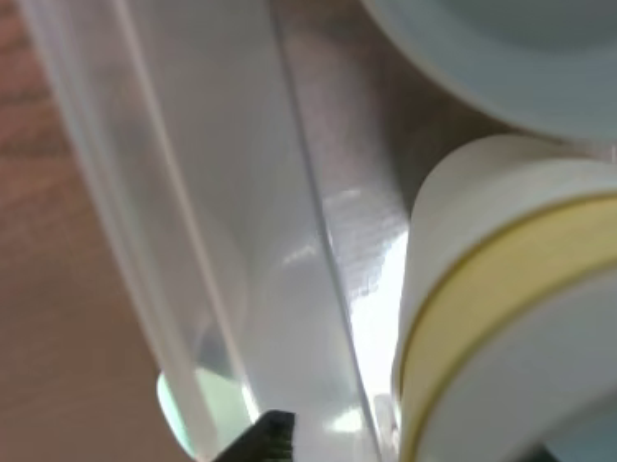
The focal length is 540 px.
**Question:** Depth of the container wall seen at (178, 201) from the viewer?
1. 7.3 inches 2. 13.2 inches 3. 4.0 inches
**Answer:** 1

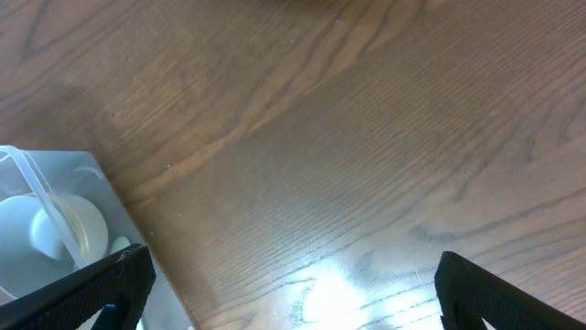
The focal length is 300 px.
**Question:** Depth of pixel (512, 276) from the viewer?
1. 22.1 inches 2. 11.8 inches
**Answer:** 2

